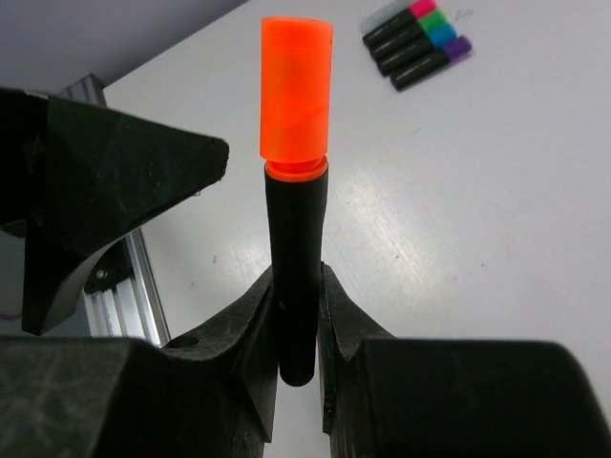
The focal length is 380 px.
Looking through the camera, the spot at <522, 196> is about 40 centimeters away.
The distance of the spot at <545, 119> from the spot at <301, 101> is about 44 centimeters.
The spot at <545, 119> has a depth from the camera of 42 centimeters.
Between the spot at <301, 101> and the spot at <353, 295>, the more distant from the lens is the spot at <353, 295>.
